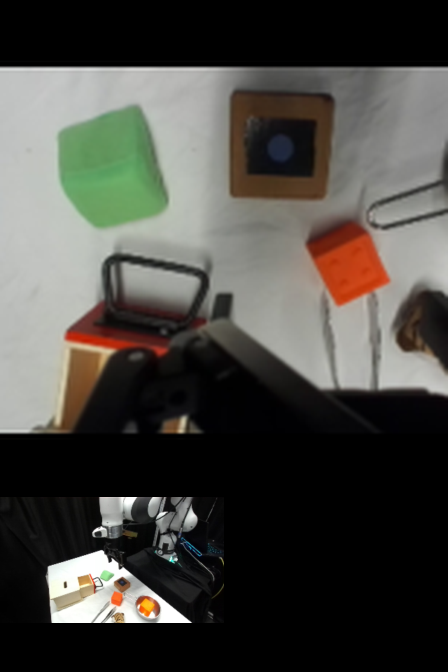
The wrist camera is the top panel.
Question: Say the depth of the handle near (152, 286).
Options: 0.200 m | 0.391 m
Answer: 0.391 m

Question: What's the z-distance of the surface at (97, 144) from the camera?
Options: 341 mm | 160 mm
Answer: 341 mm

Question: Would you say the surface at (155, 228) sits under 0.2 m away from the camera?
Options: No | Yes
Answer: No

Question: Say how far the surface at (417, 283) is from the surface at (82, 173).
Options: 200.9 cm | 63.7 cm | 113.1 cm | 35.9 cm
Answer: 35.9 cm

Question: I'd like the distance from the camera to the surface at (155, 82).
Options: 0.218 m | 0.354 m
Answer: 0.354 m

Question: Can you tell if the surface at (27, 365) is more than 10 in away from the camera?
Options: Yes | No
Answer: Yes

